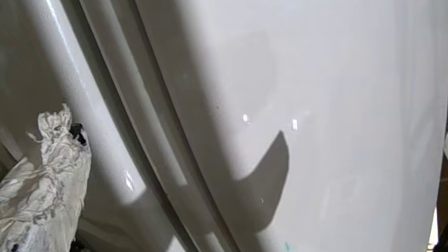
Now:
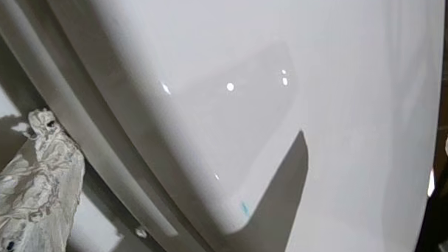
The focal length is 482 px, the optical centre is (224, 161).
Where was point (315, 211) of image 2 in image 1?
out of view
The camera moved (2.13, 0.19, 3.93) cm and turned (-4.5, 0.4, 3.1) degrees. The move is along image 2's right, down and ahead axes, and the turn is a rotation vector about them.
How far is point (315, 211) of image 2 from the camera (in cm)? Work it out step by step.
Same point in image 1: out of view, so can't triangulate
Estimated depth ≈ 19.7 cm
